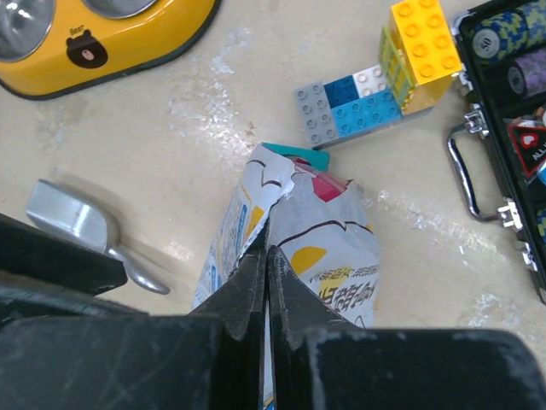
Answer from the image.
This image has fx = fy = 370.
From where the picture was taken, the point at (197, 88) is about 459 millimeters away.
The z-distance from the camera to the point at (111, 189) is 491 millimeters.
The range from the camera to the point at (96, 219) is 471 millimeters.
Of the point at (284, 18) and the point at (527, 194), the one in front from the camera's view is the point at (527, 194).
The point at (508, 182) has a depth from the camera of 348 millimeters.
